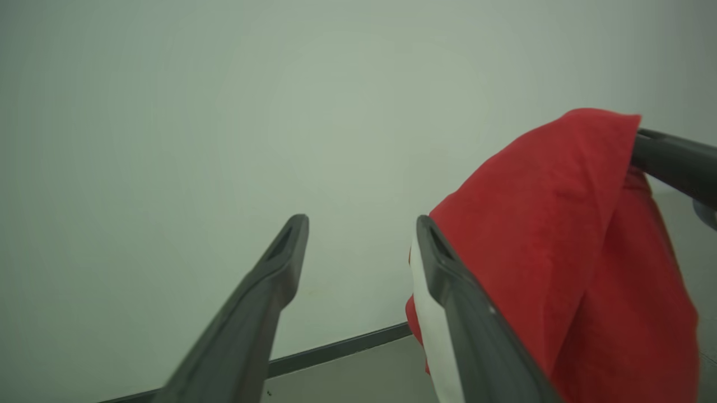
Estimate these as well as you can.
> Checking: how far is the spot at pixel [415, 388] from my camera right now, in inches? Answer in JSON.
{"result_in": 23.7}
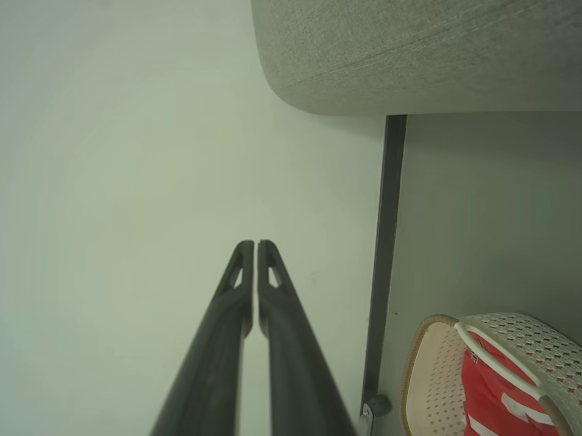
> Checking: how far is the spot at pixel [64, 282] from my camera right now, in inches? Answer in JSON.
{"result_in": 21.2}
